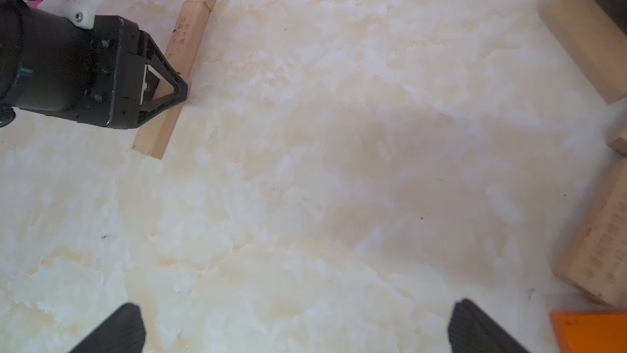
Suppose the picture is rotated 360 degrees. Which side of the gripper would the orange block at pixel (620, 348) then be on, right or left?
right
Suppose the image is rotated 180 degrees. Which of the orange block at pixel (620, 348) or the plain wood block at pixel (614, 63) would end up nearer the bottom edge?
the plain wood block
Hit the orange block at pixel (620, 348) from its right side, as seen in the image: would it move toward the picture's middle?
yes
